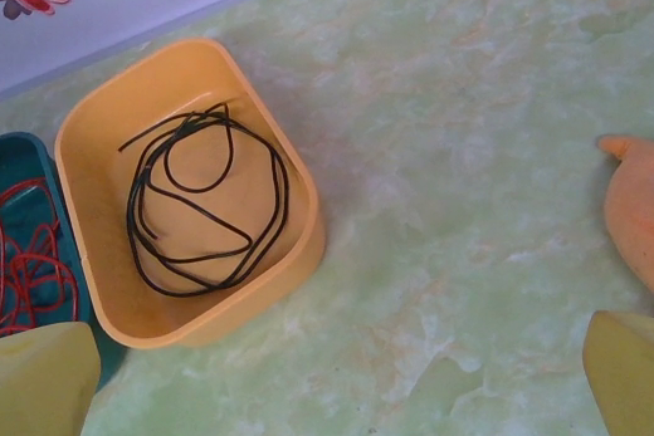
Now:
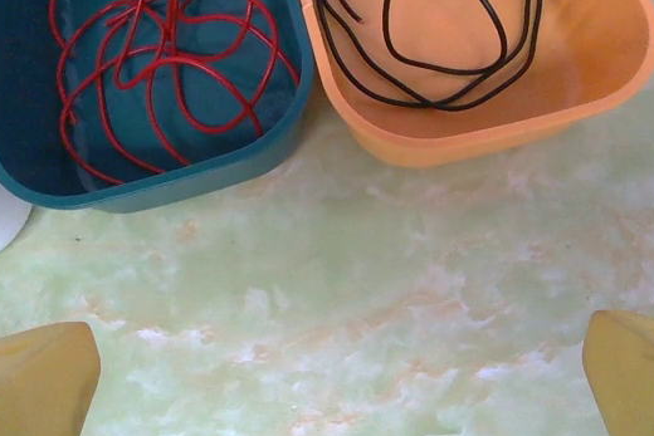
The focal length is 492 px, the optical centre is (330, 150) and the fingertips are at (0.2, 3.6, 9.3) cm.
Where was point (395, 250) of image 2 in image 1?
[208, 418]
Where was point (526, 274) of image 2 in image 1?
[309, 404]
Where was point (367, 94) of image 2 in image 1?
[171, 296]
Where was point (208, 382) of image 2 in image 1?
out of view
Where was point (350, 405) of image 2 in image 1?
out of view
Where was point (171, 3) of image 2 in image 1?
[22, 273]
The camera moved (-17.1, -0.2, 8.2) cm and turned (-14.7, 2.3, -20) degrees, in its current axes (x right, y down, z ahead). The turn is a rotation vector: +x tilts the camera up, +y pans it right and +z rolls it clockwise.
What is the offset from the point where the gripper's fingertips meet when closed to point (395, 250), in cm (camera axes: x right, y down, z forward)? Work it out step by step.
In image 1: (208, 418)
Lens distortion: small
With the camera's turn undone = (208, 418) rotated by (14.7, -2.3, 20) degrees = (141, 221)
Shift in x = 141 - 395 = -254 px
Pixels from centre = 141 - 330 = -189 px
Depth = (focal length × move right - pixels from centre × move ahead) / shift = (492 × (-17.1) - (-189) × 8.2) / (-254) = (-8413.2 - (-1549.8)) / (-254) = -6863.4 / (-254) = 27.0 cm
Right of the camera = (x - centre x) × depth / focal length = (395 - 330) × 27.0 / 492 = 3.6 cm
Down from the camera = (y - centre y) × depth / focal length = (250 - 150) × 27.0 / 492 = 5.5 cm
Offset = (right, down, depth) - fingertips = (3.6, 5.5, 27.0) - (0.2, 3.6, 9.3) = (3.4, 1.9, 17.7) cm
Between the fingers? no
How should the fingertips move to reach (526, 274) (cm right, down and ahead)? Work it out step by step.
In image 1: (309, 404)
Lens distortion: small
With the camera's turn undone = (309, 404) rotated by (14.7, -2.3, 20) degrees = (234, 240)
Shift in x = 234 - 526 = -292 px
Pixels from centre = 234 - 330 = -96 px
Depth = (focal length × move right - pixels from centre × move ahead) / shift = (492 × (-17.1) - (-96) × 8.2) / (-292) = (-8413.2 - (-787.2)) / (-292) = -7626 / (-292) = 26.1 cm
Right of the camera = (x - centre x) × depth / focal length = (526 - 330) × 26.1 / 492 = 10.4 cm
Down from the camera = (y - centre y) × depth / focal length = (274 - 150) × 26.1 / 492 = 6.6 cm
Offset = (right, down, depth) - fingertips = (10.4, 6.6, 26.1) - (0.2, 3.6, 9.3) = (10.2, 3.0, 16.8) cm
Between the fingers? no
